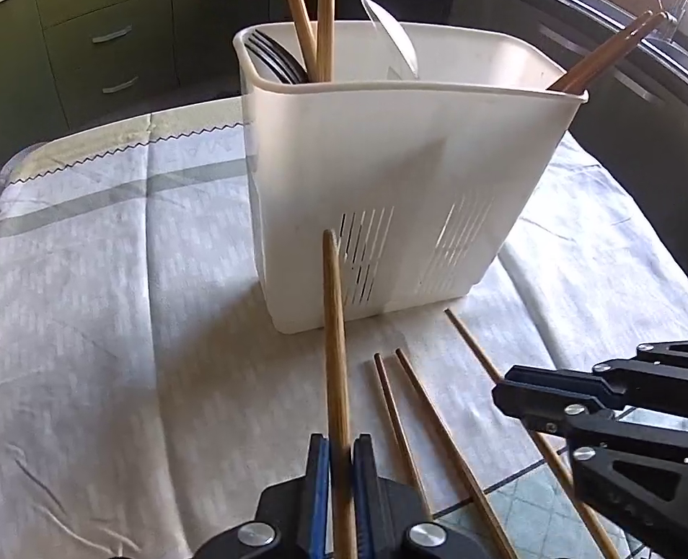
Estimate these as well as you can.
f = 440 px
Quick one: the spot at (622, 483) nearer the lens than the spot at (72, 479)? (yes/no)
yes
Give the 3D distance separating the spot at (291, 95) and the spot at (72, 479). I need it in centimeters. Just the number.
21.6
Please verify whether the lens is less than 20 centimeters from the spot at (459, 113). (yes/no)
yes
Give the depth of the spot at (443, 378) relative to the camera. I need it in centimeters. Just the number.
25.3
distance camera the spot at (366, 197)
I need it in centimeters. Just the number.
18.2
